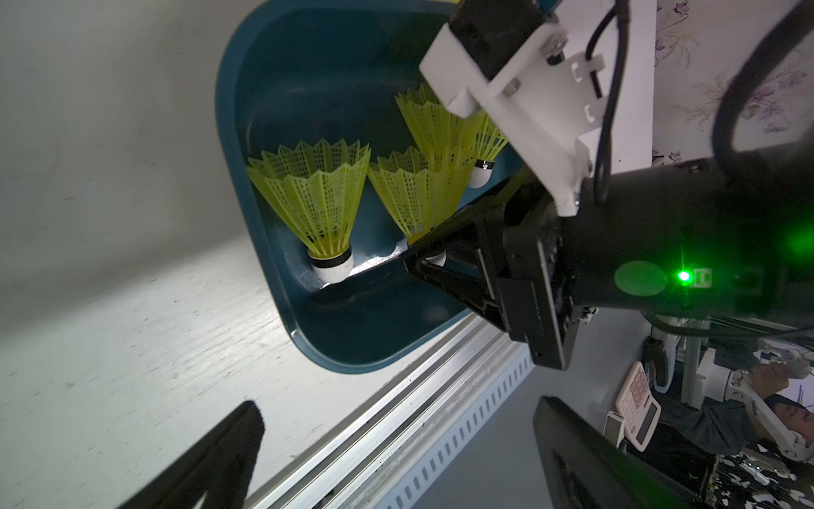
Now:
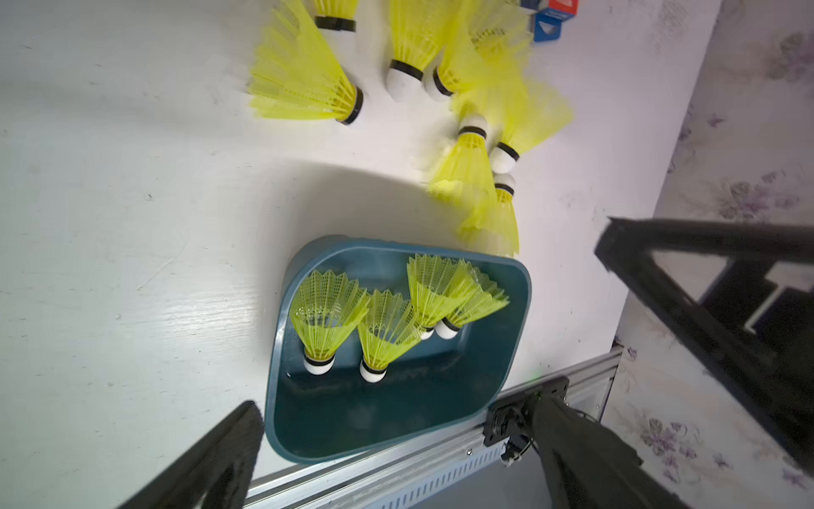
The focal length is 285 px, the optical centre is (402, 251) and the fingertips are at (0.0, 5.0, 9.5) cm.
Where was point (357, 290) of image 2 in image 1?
[347, 149]
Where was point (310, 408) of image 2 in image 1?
[352, 318]
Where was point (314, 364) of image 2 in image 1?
[329, 266]
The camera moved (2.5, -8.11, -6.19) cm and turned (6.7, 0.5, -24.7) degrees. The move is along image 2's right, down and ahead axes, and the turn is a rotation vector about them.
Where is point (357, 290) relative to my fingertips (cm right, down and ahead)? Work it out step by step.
Same point in image 1: (347, 149)
Lens distortion: small
With the camera's turn undone = (347, 149) rotated by (-6.7, -0.5, 24.7) degrees = (386, 171)
Parallax in y = 171 - 290 = -119 px
Pixels from centre = 171 - 251 = -80 px
Depth = (focal length · move down - pixels from centre · move ahead) / parallax = (285 · (-8.11) - (-80) · (-6.19)) / (-119) = (-2311.35 - 495.2) / (-119) = -2806.55 / (-119) = 23.6 cm
Right of the camera ≈ -3.7 cm
Down from the camera ≈ 3.0 cm
Offset = (right, down, depth) - fingertips = (-3.7, 3.0, 23.6) - (0.0, 5.0, 9.5) = (-3.7, -2.0, 14.1) cm
Is that point where the fingertips would close? no
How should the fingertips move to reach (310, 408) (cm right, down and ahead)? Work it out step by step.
Same point in image 1: (352, 318)
Lens distortion: small, but non-square pixels can throw off triangulation
Depth by eye ≈ 24.6 cm
Right of the camera ≈ -7.9 cm
Down from the camera ≈ 12.7 cm
Offset = (right, down, depth) - fingertips = (-7.9, 12.7, 24.6) - (0.0, 5.0, 9.5) = (-7.9, 7.7, 15.1) cm
Is that point where the fingertips would close? no
